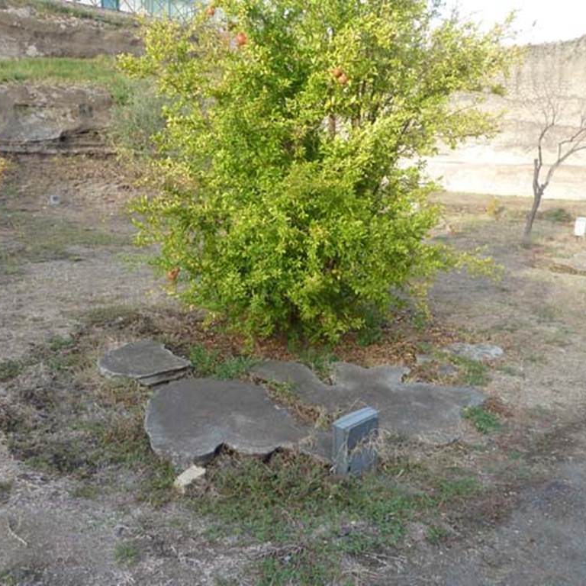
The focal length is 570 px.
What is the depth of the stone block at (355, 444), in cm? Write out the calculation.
Opposite edges: (356, 409), (356, 474)
Real size ≈ 32.3 cm
Size in pixels = 474 - 409 = 65 px
Distance = focal length × real size / size in pixels = 570 × 32.3 / 65 = 283.2 cm
